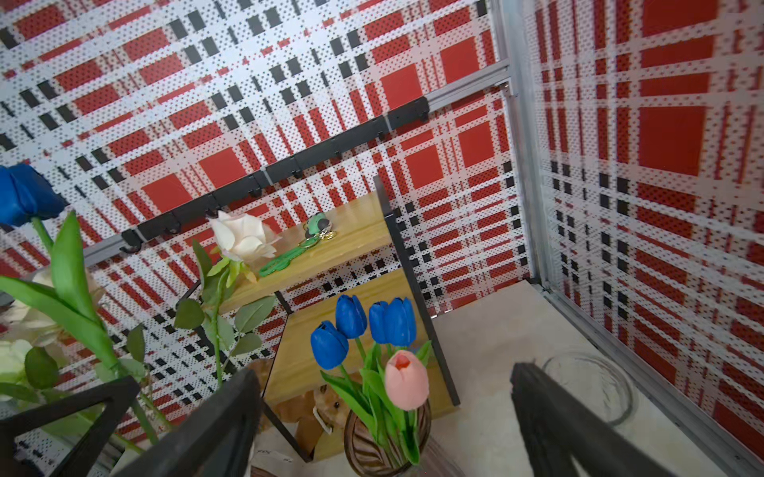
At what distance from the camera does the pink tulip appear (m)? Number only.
0.197
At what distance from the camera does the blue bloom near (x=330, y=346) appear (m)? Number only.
0.269
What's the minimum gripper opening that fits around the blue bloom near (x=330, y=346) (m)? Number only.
0.041
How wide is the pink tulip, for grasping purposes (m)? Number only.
0.032
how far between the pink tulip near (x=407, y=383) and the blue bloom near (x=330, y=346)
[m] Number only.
0.102
